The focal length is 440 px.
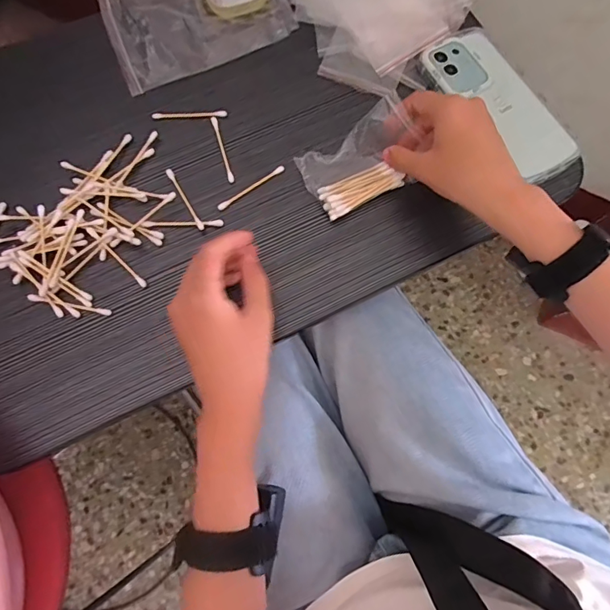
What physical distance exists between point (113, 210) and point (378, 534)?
15.17 inches

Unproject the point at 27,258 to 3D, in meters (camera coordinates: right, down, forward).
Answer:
(-0.227, -0.038, 0.361)

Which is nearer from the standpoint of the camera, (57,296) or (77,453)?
(57,296)

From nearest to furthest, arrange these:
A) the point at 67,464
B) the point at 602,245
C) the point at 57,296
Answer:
the point at 602,245 → the point at 57,296 → the point at 67,464

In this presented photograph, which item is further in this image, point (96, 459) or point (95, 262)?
point (96, 459)

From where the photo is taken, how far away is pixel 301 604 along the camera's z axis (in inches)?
13.74

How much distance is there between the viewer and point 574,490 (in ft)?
2.599

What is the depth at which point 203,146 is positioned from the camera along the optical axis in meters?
0.404

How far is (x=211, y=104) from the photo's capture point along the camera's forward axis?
42.0cm

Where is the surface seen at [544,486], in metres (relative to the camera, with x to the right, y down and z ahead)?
(0.214, 0.162, 0.393)

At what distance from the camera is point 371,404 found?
15.50 inches

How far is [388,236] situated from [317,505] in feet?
0.782

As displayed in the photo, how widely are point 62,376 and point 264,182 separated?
234 millimetres

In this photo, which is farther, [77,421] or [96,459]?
[96,459]

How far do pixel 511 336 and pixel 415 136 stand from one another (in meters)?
0.625

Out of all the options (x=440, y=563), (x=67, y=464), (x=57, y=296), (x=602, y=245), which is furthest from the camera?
(x=67, y=464)

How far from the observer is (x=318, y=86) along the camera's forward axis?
0.436m

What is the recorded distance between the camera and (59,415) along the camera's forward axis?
1.109ft

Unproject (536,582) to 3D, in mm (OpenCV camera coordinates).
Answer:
(158, 189, 301)

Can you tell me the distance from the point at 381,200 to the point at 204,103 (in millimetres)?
194

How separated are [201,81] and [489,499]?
457mm

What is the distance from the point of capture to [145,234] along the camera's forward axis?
37.8cm

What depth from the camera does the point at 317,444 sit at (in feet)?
1.291
